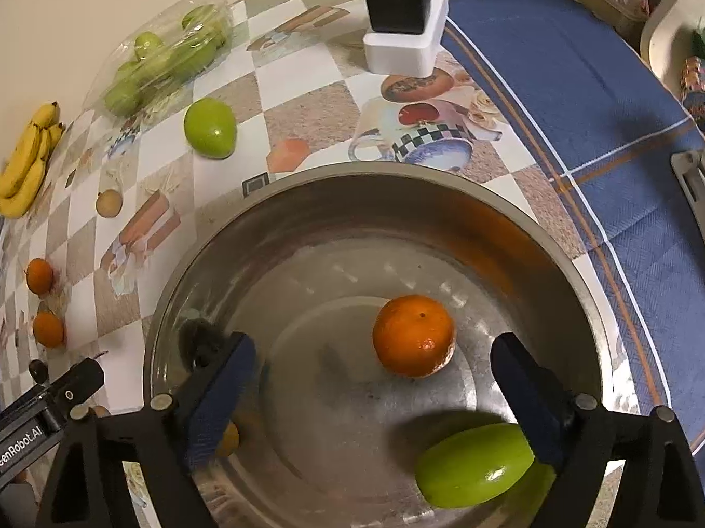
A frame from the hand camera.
Operator: the move from the steel bowl at pixel (321, 199) to the orange at pixel (414, 335) in camera left/right, up/down, forward/back? (in m) No need to be exact. Positive means right and up and forward.
Robot: [+0.04, -0.06, -0.03]
Operator: Is the orange at pixel (414, 335) too wide to be grasped by fingers that can open only to 0.05 m? True or false?
Robot: False.
